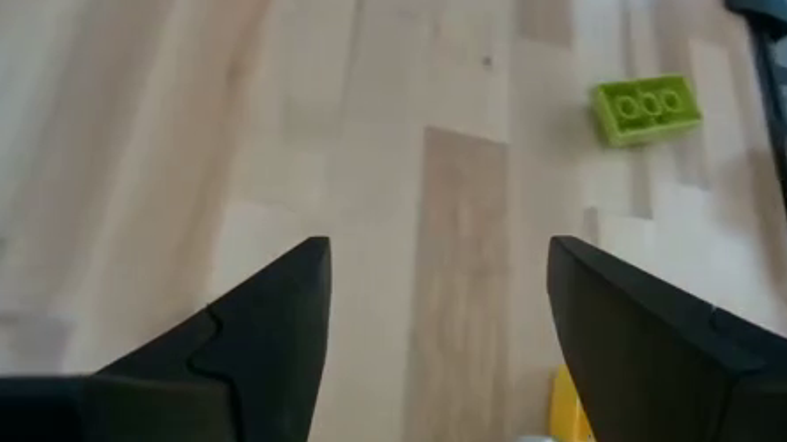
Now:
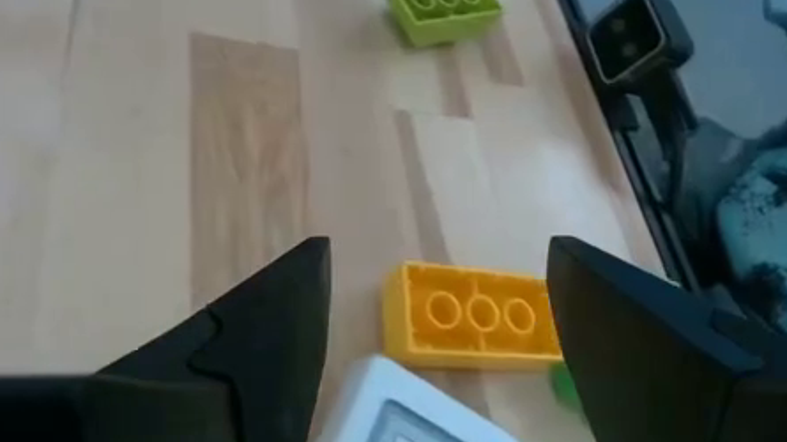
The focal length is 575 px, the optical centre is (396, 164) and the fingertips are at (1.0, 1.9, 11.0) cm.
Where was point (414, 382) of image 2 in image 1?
out of view
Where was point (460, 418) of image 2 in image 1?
out of view
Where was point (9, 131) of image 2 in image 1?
[294, 204]
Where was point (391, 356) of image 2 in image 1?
[557, 440]
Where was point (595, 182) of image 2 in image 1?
[765, 288]
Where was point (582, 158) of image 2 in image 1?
[756, 262]
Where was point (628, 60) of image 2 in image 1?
out of view
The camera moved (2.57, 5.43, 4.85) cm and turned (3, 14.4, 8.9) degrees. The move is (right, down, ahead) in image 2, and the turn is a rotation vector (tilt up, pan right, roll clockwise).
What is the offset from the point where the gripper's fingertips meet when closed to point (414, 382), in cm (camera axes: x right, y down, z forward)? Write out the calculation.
Match in image 1: out of view, so can't triangulate
Estimated depth ≈ 18.5 cm
Right of the camera = (x - centre x) * depth / focal length = (414 - 396) * 18.5 / 575 = 0.6 cm
Down from the camera = (y - centre y) * depth / focal length = (382 - 164) * 18.5 / 575 = 7.0 cm
Offset = (right, down, depth) - fingertips = (0.6, 7.0, 18.5) - (1.0, 1.9, 11.0) = (-0.4, 5.1, 7.5) cm
Between the fingers? no
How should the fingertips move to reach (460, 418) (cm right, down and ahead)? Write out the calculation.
Match in image 1: out of view, so can't triangulate
Estimated depth ≈ 18.6 cm
Right of the camera = (x - centre x) * depth / focal length = (460 - 396) * 18.6 / 575 = 2.1 cm
Down from the camera = (y - centre y) * depth / focal length = (418 - 164) * 18.6 / 575 = 8.2 cm
Offset = (right, down, depth) - fingertips = (2.1, 8.2, 18.6) - (1.0, 1.9, 11.0) = (1.1, 6.3, 7.6) cm
Between the fingers? no
